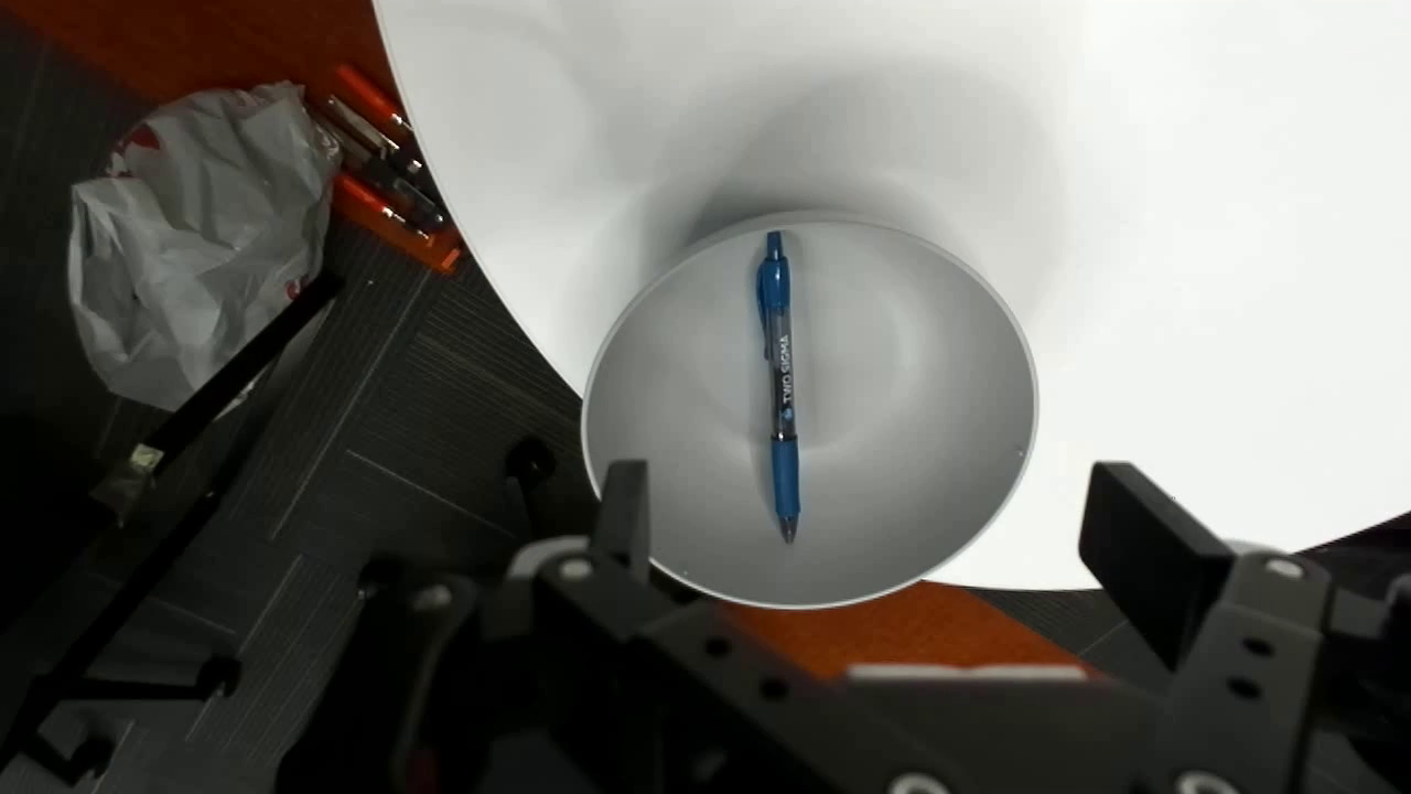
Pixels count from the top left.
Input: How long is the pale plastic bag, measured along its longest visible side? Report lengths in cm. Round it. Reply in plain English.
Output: Roughly 33 cm.
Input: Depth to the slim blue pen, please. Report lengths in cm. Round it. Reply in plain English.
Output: 34 cm.
